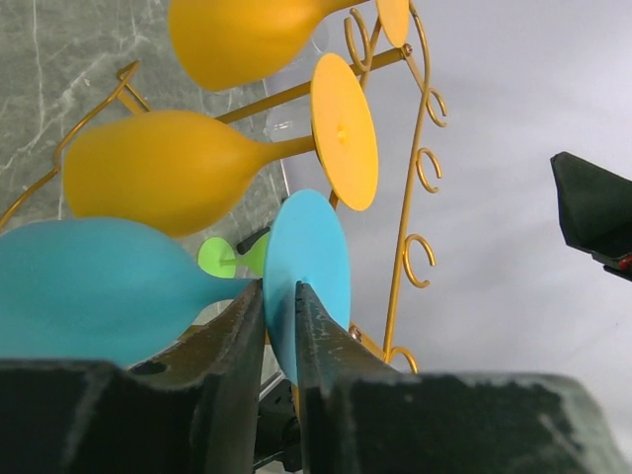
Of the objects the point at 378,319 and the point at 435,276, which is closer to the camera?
the point at 435,276

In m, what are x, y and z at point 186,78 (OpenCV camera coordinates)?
(-0.179, -0.218, 0.578)

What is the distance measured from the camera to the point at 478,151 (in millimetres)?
661

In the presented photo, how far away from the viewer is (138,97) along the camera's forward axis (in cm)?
50.2

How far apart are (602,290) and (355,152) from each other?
594 mm

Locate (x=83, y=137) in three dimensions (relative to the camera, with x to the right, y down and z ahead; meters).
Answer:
(-0.135, -0.057, 0.240)

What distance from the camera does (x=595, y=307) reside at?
2.119ft

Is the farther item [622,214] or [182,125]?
[622,214]

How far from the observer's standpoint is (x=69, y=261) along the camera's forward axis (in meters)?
0.183

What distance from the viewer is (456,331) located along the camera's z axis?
749mm

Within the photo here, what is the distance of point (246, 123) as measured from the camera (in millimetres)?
682

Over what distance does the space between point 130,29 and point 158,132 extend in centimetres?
37.7

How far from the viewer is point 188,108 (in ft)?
1.894

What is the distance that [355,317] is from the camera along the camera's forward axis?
831mm

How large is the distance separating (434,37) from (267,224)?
15.22 inches

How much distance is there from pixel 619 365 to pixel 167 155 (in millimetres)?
732

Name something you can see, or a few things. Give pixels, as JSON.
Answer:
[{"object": "blue wine glass", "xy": [88, 286]}, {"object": "green wine glass", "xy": [226, 258]}]

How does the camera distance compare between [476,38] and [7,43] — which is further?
[476,38]
